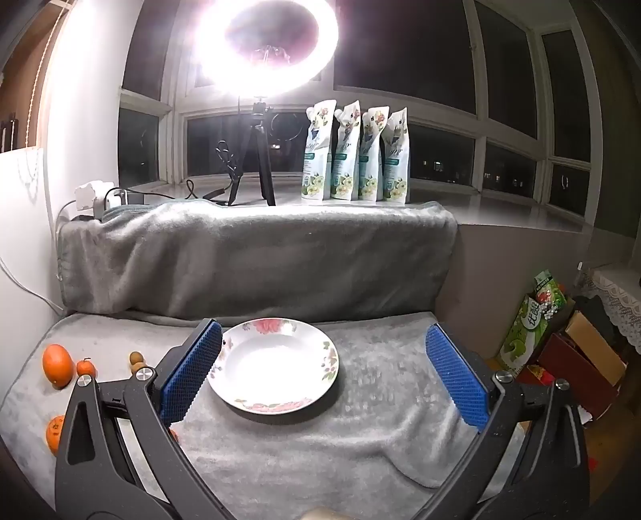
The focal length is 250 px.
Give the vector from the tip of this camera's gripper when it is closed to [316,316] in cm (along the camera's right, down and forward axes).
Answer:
(-1.1, 7.5, 29.5)

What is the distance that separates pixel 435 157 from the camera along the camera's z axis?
114.2 centimetres

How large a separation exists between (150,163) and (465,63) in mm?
1737

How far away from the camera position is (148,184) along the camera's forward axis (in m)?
0.827

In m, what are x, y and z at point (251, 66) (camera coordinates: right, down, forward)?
(-0.131, -0.347, 0.350)

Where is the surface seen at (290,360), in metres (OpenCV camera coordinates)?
(-0.046, 0.156, 0.330)

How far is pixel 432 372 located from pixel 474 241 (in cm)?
27.1

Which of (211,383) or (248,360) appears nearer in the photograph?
(211,383)

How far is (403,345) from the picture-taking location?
0.365m

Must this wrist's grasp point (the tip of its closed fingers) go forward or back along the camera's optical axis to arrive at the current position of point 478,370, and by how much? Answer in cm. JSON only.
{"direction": "back", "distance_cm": 6.0}

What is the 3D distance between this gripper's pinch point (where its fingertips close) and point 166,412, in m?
0.091

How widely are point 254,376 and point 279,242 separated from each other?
200mm

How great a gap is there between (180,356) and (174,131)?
117.9cm

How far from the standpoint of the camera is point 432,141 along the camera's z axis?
110.6cm

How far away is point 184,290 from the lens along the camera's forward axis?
375mm

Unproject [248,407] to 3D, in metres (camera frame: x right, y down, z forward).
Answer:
(-0.082, 0.174, 0.228)

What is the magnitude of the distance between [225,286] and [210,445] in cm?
24.8

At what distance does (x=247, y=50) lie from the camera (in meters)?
0.339

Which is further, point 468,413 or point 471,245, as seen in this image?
point 471,245

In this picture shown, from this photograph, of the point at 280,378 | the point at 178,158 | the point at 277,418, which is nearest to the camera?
the point at 277,418

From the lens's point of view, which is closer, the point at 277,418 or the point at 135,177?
the point at 277,418

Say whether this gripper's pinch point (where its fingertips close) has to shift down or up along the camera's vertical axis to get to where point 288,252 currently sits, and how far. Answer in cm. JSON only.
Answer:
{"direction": "up", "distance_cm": 3.6}

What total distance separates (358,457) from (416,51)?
4.981 ft

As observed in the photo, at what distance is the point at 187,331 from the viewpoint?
1.224 ft

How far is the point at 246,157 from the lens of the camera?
0.418 meters

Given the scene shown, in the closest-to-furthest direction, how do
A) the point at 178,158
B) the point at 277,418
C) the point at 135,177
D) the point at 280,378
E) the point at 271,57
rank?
the point at 277,418 → the point at 280,378 → the point at 271,57 → the point at 135,177 → the point at 178,158

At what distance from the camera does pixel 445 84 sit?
975mm
